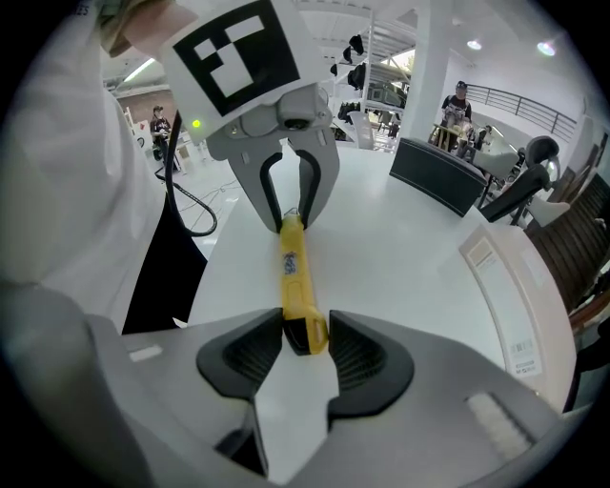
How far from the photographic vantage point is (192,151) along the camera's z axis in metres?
2.160

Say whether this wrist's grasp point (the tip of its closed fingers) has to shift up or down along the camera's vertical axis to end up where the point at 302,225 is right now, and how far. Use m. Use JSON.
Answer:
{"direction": "up", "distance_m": 0.069}

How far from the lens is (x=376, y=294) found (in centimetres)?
13.0

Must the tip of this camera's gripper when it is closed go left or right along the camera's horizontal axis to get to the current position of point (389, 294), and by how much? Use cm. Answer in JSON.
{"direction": "right", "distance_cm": 8.9}

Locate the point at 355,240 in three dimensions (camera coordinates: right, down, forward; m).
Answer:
(0.058, 0.002, 0.176)

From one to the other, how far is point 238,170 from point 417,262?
0.727 feet

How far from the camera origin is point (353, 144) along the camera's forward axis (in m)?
2.824

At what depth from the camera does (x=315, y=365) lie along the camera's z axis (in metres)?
0.091

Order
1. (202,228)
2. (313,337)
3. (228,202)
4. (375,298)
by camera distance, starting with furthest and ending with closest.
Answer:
(228,202), (202,228), (375,298), (313,337)

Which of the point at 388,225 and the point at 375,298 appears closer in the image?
the point at 375,298

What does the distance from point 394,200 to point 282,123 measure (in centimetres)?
23.8

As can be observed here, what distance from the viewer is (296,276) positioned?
129 millimetres

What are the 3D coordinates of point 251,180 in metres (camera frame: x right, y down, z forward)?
(-0.054, -0.054, 0.122)

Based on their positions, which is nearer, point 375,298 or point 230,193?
point 375,298

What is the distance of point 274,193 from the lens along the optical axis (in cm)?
14.9

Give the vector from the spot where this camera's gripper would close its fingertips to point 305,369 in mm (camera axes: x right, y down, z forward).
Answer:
(4, 48, -18)

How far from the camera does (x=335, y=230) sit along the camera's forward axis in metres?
0.188

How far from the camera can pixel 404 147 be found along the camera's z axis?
24.6 cm

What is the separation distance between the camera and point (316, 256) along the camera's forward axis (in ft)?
0.524

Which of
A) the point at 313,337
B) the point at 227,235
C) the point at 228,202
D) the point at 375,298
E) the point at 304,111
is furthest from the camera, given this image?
the point at 228,202

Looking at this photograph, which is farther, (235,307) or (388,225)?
(388,225)

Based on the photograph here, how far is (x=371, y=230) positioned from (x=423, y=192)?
0.213m

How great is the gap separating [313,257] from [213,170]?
8.820 ft

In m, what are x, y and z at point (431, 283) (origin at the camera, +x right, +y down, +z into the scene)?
(0.143, 0.052, 0.134)

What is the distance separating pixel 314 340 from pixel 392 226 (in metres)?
0.182

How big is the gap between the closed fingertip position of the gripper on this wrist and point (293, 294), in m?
0.016

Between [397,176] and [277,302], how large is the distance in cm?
36.4
